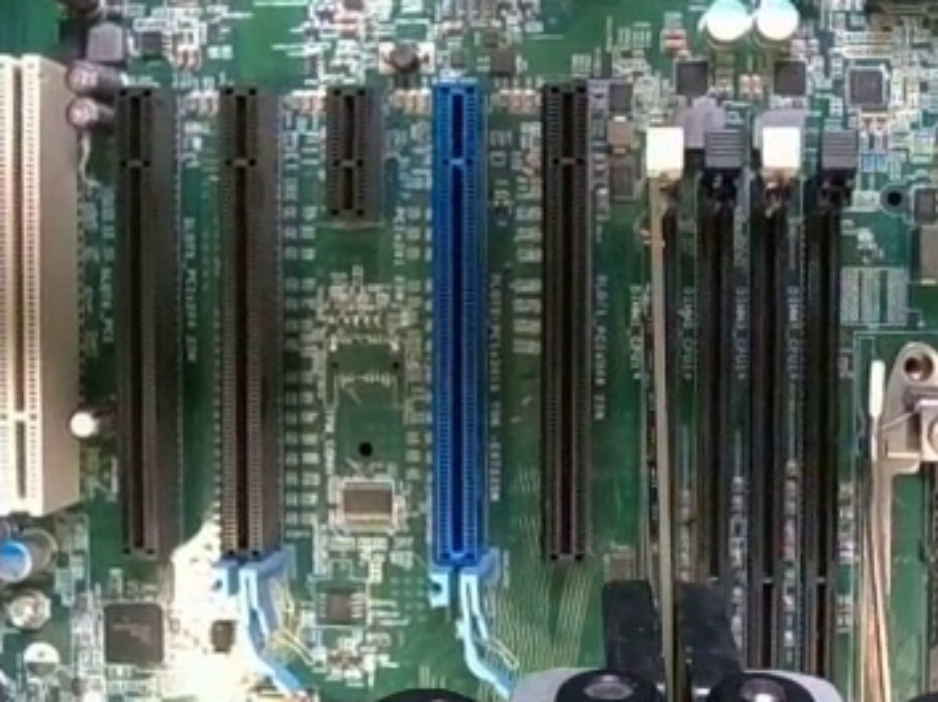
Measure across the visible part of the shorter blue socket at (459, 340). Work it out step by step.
Real size ≈ 8.9 cm
Edges: (459, 80), (459, 568)
Apparent size = 568 − 80 = 488 px
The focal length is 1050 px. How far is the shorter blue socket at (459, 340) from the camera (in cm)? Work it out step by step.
Distance from the camera = focal length × real size ÷ apparent size = 1050 × 8.9 ÷ 488 = 19.1 cm
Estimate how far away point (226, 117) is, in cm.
19.3
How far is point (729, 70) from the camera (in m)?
0.20
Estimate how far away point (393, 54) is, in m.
0.20
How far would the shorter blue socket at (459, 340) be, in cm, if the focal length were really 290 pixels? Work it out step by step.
Distance from the camera = focal length × real size ÷ apparent size = 290 × 8.9 ÷ 488 = 5.3 cm
